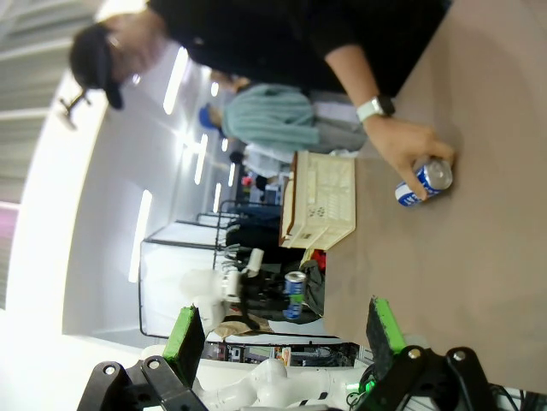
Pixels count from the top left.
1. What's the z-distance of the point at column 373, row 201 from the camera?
2.7 ft
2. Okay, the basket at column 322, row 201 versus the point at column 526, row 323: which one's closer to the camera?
the point at column 526, row 323
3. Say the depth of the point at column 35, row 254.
5.8 ft
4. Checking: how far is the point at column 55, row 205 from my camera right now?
6.1 ft
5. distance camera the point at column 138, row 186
8.8 ft
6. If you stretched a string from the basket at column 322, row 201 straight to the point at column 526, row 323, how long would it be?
2.4 ft
